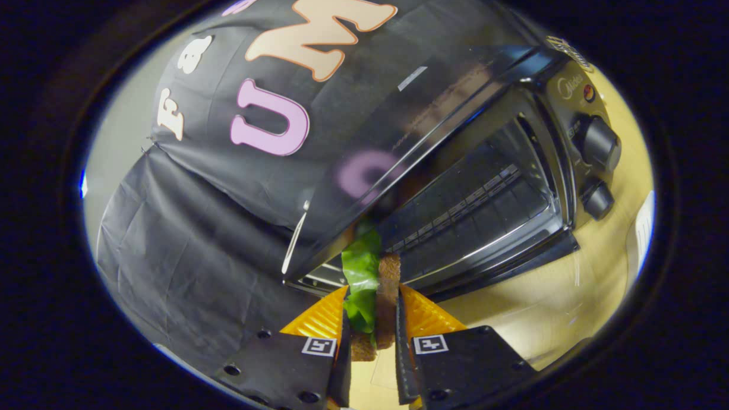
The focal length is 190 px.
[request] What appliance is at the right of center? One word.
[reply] Oven
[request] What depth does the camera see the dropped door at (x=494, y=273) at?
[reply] 173mm
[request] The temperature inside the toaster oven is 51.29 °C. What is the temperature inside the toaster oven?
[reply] 51.29 °C
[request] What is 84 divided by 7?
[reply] 12
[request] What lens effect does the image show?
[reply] Fisheye distortion with dark edges
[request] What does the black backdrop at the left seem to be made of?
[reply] Fabric or thin sheeting
